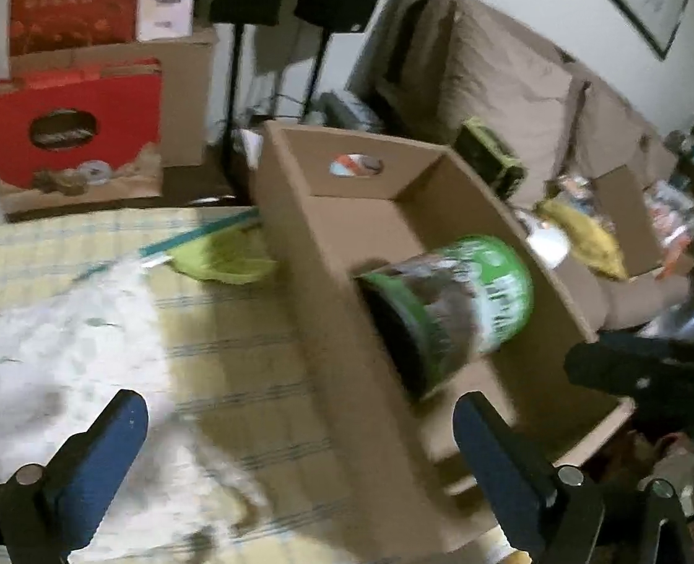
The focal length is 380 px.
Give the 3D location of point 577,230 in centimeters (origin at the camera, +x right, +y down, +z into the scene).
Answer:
(70.8, -15.5, 100.6)

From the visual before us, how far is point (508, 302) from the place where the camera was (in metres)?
0.268

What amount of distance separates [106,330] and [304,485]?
6.34 inches

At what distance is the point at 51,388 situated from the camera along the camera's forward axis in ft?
0.497

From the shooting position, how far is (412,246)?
42.9cm

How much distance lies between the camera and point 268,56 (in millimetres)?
923

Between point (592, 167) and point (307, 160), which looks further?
point (592, 167)

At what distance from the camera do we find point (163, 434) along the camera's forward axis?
17.7 cm

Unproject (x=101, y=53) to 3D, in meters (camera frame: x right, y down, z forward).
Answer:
(-0.376, -0.372, 0.435)

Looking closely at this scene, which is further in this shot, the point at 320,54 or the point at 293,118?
the point at 293,118

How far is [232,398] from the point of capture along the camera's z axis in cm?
25.6

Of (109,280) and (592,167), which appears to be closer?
(109,280)

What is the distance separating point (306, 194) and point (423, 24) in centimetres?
91.6

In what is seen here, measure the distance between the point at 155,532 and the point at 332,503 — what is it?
118mm

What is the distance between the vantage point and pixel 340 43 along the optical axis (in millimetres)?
969

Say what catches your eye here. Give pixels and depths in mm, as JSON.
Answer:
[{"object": "white cloth", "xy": [86, 358], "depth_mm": 164}]

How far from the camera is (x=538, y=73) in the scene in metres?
0.914

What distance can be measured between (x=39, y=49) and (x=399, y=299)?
2.148ft
